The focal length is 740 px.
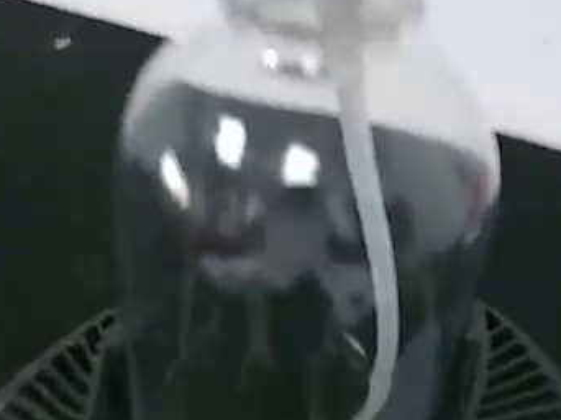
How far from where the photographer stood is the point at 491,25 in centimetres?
25.6

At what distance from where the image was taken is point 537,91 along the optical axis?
0.851ft

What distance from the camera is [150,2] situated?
316 millimetres

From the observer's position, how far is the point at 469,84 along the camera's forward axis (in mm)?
270

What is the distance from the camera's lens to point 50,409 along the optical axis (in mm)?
99

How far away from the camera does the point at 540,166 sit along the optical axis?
0.239 metres
